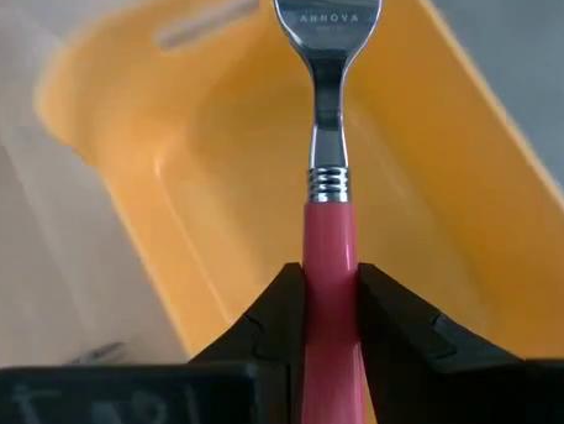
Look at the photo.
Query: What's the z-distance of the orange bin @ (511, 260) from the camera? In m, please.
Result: 0.168 m
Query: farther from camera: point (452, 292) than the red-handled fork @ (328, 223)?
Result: yes
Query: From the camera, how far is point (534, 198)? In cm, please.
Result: 13.9 cm
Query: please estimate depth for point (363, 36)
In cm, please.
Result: 9.8 cm
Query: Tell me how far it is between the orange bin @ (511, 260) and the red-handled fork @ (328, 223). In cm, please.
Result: 11.6 cm
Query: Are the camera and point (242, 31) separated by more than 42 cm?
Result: no
